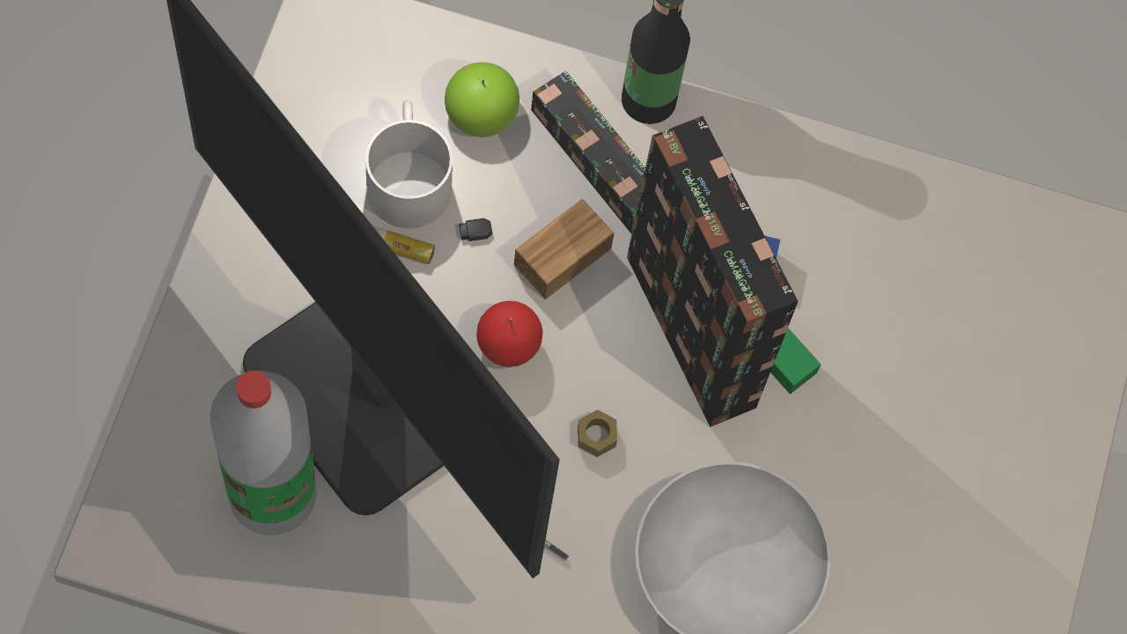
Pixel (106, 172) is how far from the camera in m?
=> 3.29 meters.
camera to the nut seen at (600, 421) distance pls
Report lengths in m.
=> 2.45 meters.
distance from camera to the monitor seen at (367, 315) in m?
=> 2.21 meters.
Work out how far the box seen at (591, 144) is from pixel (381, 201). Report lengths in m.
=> 0.23 meters.
